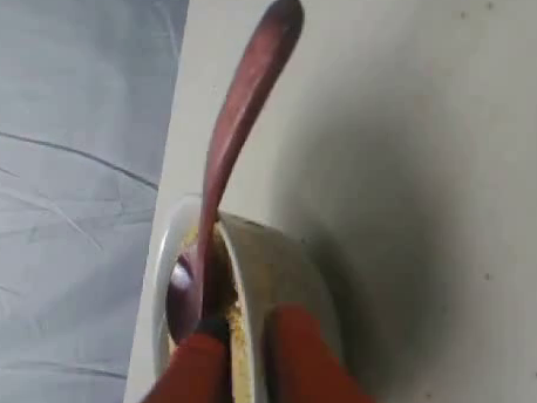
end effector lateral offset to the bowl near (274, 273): 0.9 cm right
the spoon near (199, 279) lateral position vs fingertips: 1.7 cm left
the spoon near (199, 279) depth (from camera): 22.4 cm
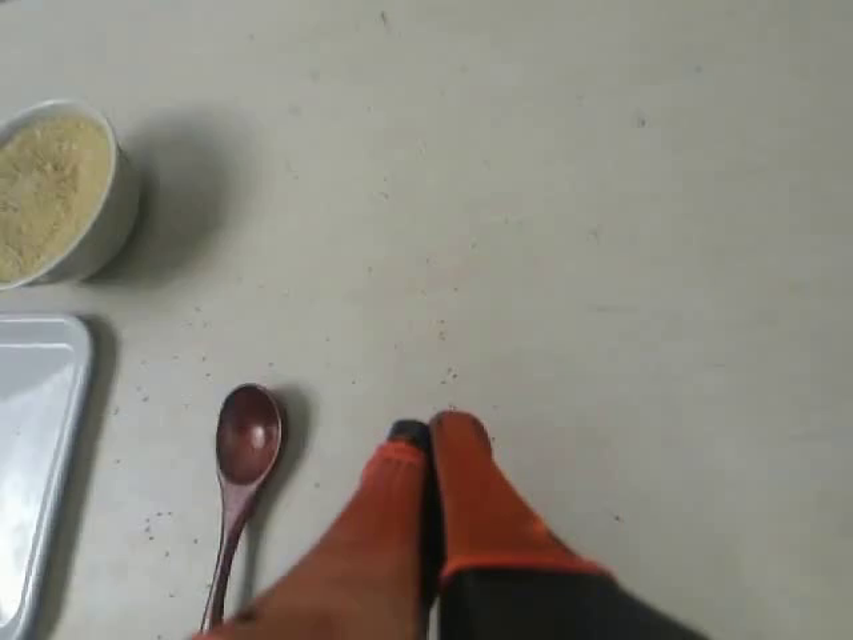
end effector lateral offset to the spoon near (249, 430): 9.1 cm left
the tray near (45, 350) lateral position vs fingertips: 24.0 cm left
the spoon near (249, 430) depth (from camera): 34.3 cm
